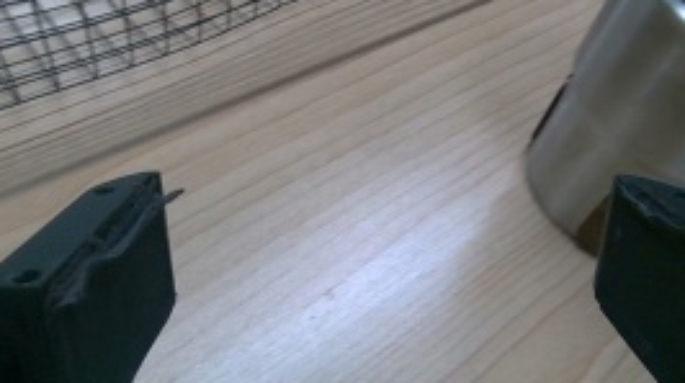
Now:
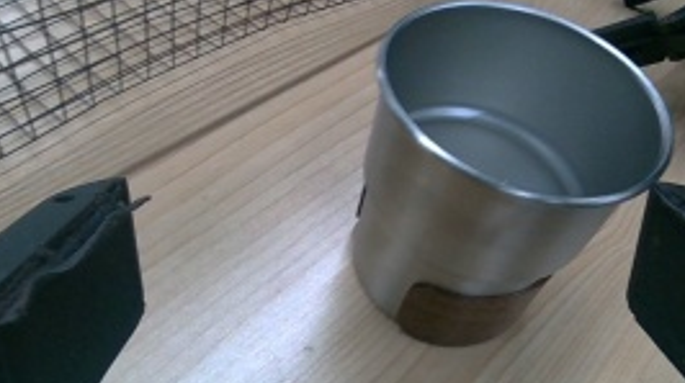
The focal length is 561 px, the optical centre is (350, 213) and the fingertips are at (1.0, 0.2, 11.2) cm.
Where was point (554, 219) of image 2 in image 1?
out of view
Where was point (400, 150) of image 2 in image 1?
[648, 33]
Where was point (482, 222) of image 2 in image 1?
out of view
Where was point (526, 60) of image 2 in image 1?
out of view
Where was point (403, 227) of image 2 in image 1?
[619, 122]
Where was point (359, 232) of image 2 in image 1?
[542, 146]
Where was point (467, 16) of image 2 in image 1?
out of view
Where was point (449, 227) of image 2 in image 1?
[676, 117]
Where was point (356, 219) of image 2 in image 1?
[532, 138]
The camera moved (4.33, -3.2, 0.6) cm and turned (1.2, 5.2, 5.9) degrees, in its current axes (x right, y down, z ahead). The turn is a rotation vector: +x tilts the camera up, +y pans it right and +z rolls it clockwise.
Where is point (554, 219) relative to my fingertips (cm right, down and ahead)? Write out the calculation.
In image 1: out of view, so can't triangulate
Estimated depth ≈ 12.8 cm
Right of the camera = (x - centre x) * depth / focal length = (554 - 350) * 12.8 / 561 = 4.7 cm
Down from the camera = (y - centre y) * depth / focal length = (219 - 213) * 12.8 / 561 = 0.1 cm
From the fingertips = (right, down, depth) - fingertips = (4.7, 0.1, 12.8) - (1.0, 0.2, 11.2) = (3.7, -0.1, 1.6) cm
Would the fingertips close on that exact spot? no
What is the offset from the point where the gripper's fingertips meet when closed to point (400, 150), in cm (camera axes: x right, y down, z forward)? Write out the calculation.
In image 1: (648, 33)
Lens distortion: small
With the camera's turn undone = (648, 33) rotated by (-1.2, -5.2, -5.9) degrees = (566, 27)
Disparity in x = 566 - 400 = 166 px
Pixels from centre = 566 - 350 = 216 px
Depth = (focal length * move right - pixels from centre * move ahead) / disparity = (561 * 4.33 - 216 * 0.6) / 166 = (2429.13 - 129.6) / 166 = 2299.53 / 166 = 13.9 cm
Right of the camera = (x - centre x) * depth / focal length = (400 - 350) * 13.9 / 561 = 1.2 cm
Down from the camera = (y - centre y) * depth / focal length = (150 - 213) * 13.9 / 561 = -1.6 cm
From the fingertips = (right, down, depth) - fingertips = (1.2, -1.6, 13.9) - (1.0, 0.2, 11.2) = (0.2, -1.8, 2.7) cm
Would the fingertips close on that exact spot? no
